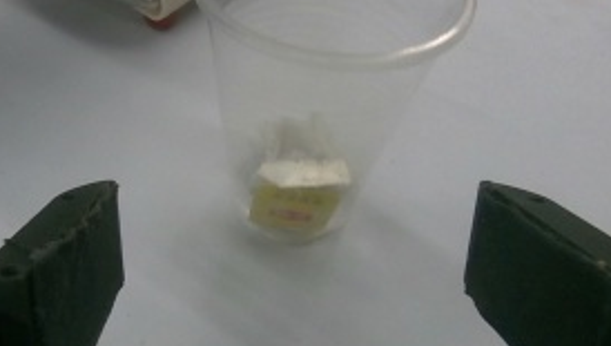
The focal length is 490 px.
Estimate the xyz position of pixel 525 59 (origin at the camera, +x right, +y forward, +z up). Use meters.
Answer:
(0.116, 0.274, 0.061)

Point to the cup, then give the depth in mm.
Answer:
(331, 74), 104 mm

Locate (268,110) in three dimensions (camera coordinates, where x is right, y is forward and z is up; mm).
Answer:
(-10, 122, 16)

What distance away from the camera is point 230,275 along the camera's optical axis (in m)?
0.168

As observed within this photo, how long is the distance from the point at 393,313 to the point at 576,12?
0.795 feet

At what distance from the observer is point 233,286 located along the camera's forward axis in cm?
16.6

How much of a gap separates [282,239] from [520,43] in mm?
191

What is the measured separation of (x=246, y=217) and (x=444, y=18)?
0.305 ft

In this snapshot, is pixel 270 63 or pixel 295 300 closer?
pixel 270 63

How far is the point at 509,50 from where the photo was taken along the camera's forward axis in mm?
278

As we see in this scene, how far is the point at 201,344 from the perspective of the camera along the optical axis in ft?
0.500

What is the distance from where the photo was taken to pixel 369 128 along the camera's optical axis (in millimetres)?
129

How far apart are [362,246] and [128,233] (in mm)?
87

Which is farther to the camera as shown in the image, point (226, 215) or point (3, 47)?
point (3, 47)

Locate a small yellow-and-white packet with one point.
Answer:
(297,188)

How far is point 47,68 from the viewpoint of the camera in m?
0.219

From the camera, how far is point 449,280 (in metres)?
0.181

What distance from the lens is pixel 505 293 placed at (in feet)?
0.279

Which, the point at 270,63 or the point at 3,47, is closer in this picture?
the point at 270,63
